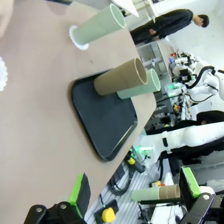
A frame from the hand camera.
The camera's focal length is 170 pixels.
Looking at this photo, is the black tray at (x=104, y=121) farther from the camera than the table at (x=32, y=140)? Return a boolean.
True
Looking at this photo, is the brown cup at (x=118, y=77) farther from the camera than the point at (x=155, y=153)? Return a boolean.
False
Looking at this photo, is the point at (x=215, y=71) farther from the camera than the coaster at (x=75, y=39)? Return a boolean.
True
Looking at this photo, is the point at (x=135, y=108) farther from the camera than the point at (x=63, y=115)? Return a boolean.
True
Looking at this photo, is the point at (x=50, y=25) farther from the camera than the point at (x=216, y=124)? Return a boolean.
False
